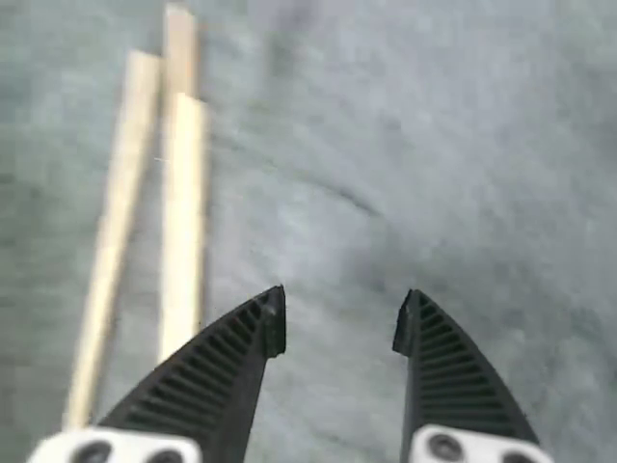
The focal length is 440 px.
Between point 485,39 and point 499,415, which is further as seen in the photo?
point 485,39

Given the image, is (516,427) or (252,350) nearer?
(516,427)

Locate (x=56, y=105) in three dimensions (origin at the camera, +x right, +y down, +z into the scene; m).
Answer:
(-0.098, -0.048, 0.174)

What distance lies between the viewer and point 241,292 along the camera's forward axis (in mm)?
166

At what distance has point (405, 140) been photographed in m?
0.161

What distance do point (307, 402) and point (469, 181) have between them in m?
0.101

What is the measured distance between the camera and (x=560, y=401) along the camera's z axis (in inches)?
6.09

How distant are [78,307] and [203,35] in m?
0.116

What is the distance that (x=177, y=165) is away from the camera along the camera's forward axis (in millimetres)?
168

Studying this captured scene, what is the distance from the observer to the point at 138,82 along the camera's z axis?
0.559 ft

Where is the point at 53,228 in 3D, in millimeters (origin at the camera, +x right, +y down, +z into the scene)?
(-99, 1, 174)

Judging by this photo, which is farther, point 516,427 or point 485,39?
point 485,39

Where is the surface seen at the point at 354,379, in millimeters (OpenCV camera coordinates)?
(18, 56, 161)

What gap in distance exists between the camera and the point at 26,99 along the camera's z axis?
0.175 meters

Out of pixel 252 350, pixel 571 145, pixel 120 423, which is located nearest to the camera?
pixel 120 423

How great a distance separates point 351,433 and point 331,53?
141 mm

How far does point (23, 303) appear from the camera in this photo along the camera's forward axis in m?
0.175

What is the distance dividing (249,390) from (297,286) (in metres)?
0.068

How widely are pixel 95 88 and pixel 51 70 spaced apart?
20mm

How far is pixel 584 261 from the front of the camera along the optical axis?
0.509 feet

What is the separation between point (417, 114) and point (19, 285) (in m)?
0.168

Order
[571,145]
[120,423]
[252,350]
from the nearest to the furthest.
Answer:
[120,423]
[252,350]
[571,145]

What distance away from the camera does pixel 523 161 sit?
0.157 m
